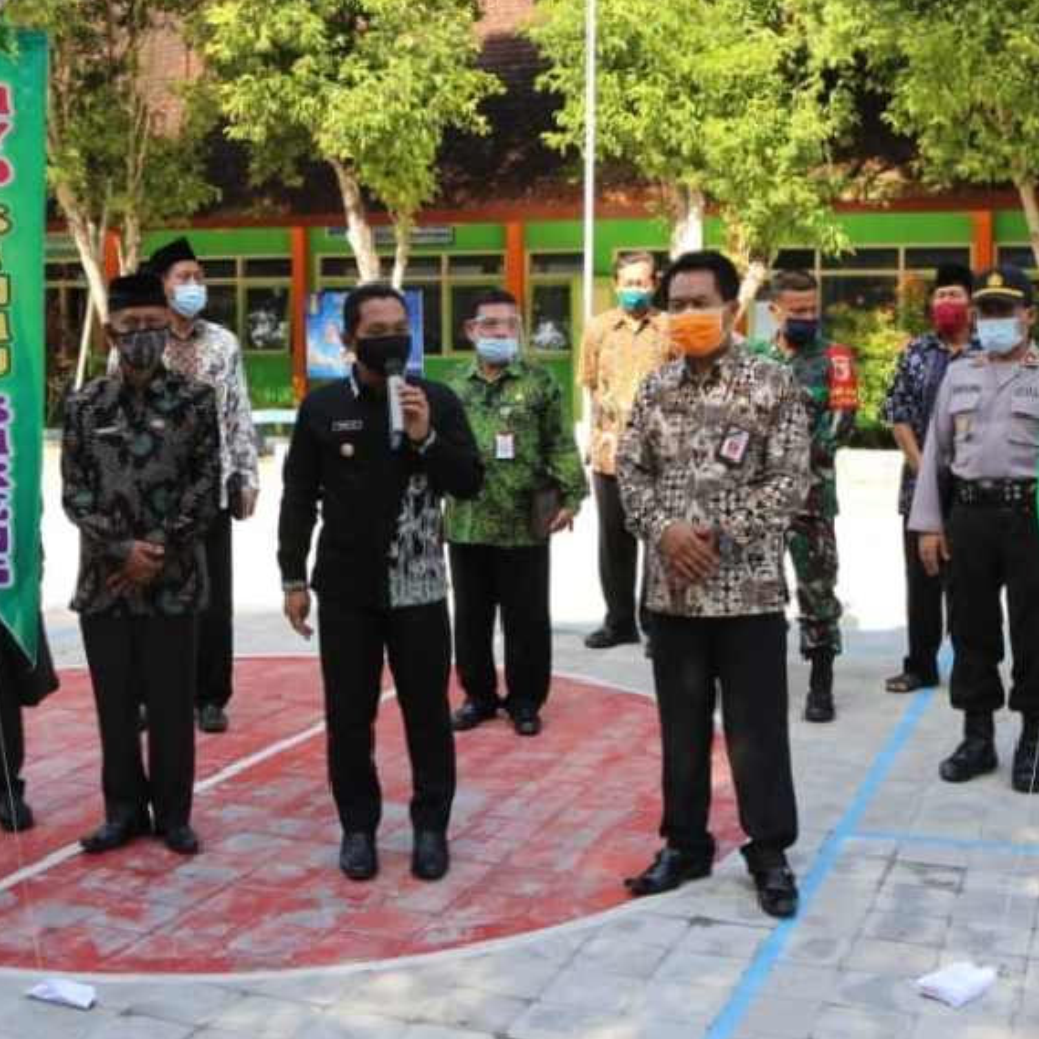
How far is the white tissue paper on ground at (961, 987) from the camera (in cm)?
439.5
